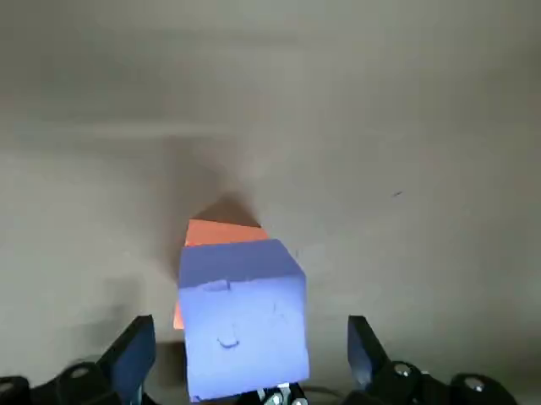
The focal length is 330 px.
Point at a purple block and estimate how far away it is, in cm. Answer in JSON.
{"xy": [243, 290], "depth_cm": 14.4}
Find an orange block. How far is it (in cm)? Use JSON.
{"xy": [204, 232], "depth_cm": 24.8}
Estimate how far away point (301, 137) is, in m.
0.263
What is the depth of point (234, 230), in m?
0.256
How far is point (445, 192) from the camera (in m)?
0.300
